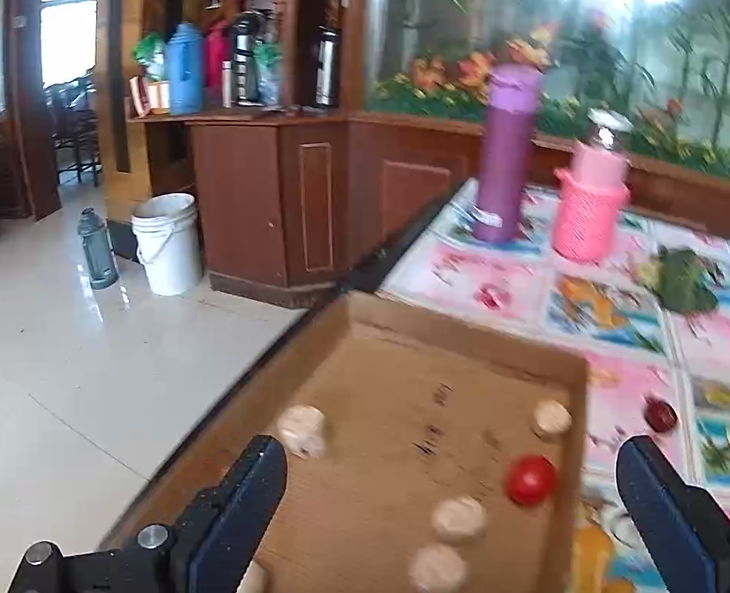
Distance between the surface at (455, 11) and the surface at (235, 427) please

5 ft

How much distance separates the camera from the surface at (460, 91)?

4 ft

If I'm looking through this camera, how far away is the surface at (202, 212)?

6 ft

